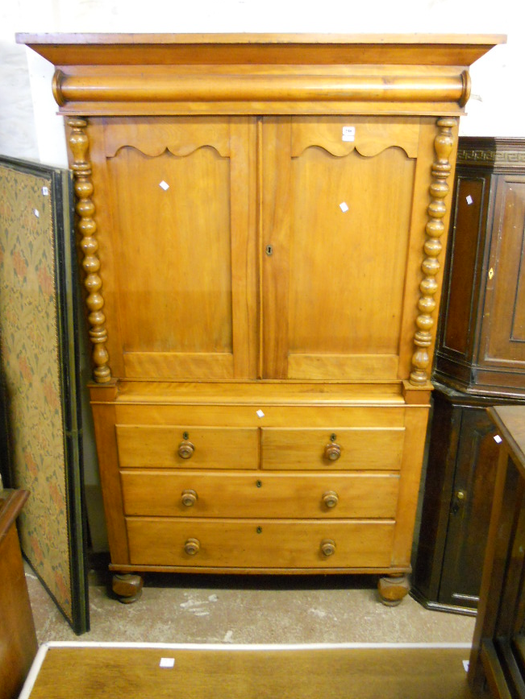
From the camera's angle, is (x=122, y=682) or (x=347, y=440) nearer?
(x=122, y=682)

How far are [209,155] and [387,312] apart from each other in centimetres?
81

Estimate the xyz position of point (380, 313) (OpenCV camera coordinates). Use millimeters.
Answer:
(414, -127, 2001)

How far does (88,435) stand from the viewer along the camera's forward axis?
8.44 ft

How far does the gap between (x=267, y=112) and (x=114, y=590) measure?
6.43 feet

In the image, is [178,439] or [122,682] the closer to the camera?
[122,682]

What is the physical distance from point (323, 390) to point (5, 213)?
53.6 inches

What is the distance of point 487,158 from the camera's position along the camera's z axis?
1845mm

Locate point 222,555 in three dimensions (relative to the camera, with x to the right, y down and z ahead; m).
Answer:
(-0.16, 0.82, 2.29)

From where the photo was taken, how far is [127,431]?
213cm

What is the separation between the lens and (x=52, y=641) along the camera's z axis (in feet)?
6.55

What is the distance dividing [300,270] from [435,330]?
0.53 metres

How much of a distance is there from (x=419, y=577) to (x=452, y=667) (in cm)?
65

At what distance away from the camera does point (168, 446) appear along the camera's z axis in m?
2.15

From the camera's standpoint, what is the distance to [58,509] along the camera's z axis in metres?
2.13

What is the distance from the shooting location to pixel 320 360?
205cm

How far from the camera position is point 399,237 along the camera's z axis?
1913mm

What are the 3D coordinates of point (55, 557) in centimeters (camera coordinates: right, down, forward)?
(-80, 80, 224)

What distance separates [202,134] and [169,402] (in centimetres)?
94

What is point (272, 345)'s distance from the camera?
2045 millimetres
